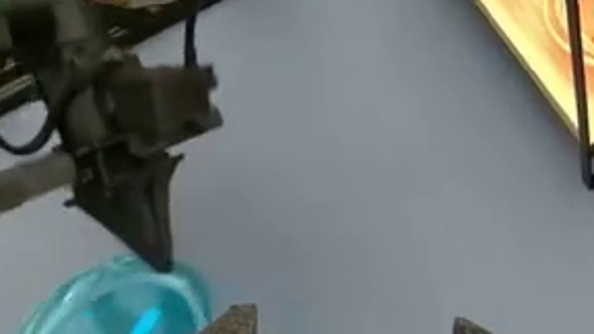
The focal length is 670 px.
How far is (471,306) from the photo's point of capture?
16.22 inches

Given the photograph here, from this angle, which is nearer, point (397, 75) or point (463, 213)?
point (463, 213)

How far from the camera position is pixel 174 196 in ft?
1.877

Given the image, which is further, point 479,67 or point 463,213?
point 479,67

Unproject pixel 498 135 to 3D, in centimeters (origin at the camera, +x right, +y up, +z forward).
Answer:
(14.4, 2.2, 48.4)

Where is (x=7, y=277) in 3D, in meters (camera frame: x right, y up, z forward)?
(-0.261, -0.099, 0.587)

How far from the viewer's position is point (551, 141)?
464 millimetres

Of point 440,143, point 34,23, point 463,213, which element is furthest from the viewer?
point 440,143

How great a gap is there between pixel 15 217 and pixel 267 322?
0.312 metres

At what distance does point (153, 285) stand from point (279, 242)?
0.105 metres

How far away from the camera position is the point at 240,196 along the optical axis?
0.541 meters

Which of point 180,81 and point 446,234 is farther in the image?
point 446,234

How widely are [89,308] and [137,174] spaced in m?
0.164

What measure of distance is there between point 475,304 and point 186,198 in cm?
26.1

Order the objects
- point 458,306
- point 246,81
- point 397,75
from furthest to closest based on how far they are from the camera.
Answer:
point 246,81, point 397,75, point 458,306

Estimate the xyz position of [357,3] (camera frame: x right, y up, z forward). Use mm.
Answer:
(57, 152, 637)

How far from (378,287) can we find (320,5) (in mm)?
319

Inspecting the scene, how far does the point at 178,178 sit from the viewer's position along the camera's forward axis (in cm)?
58.4

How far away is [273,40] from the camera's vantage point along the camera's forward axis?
0.651 m

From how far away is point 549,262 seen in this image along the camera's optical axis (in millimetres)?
411

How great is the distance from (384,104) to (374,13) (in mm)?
115

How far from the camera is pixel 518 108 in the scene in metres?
0.491

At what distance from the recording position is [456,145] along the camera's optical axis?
49.3 centimetres
